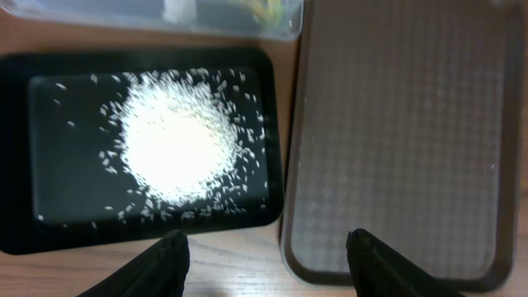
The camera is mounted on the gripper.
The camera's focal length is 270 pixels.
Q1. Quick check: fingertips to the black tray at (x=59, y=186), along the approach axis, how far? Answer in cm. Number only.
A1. 16.2

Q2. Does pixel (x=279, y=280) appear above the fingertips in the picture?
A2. no

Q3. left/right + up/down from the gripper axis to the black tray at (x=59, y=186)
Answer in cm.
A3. left: 21.7 / down: 8.7

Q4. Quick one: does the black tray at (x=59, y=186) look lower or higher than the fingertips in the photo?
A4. higher

